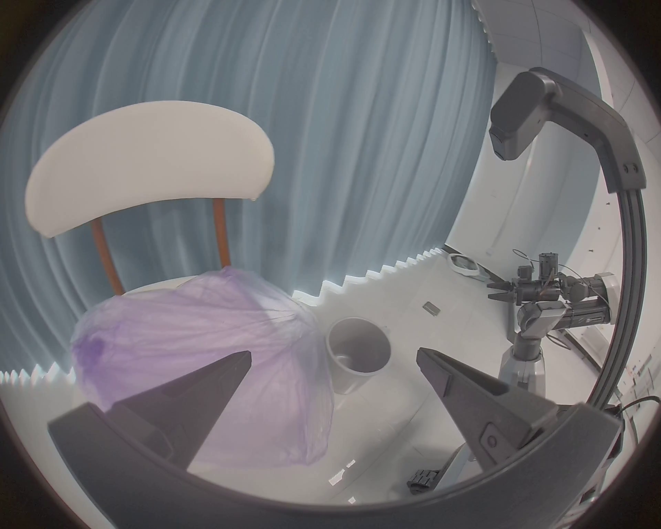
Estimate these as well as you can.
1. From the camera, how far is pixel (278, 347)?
Looks like 0.252 m.
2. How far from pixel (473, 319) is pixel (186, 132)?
My estimate is 1.701 m.
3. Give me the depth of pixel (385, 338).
Roughly 0.574 m from the viewpoint.
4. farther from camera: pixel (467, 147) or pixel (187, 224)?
Pixel (467, 147) is the farther one.
